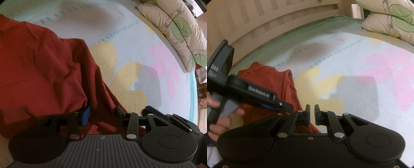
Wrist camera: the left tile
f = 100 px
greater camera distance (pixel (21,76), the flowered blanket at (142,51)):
The flowered blanket at (142,51)
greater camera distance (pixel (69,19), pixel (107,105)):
Pixel (69,19)
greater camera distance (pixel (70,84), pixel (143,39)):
Pixel (143,39)
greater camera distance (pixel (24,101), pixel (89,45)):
Pixel (89,45)
